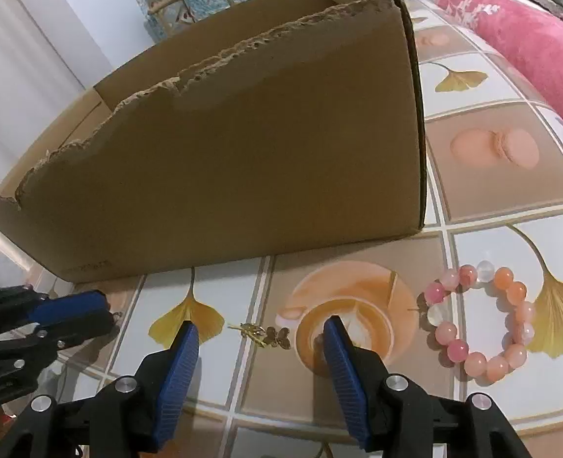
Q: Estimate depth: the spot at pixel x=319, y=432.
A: about 0.101 meters
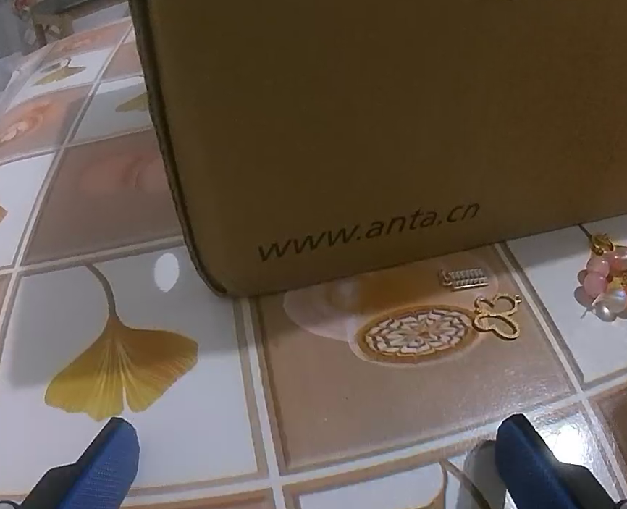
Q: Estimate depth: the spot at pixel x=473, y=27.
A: about 0.099 meters
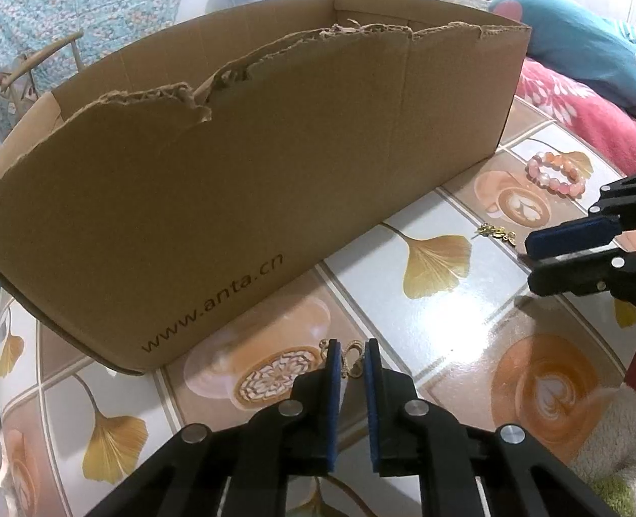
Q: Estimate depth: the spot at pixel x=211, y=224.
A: about 0.099 meters
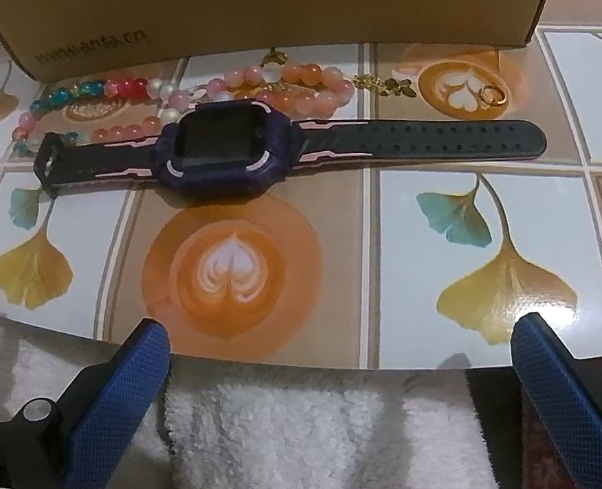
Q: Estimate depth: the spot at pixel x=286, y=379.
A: about 0.155 meters
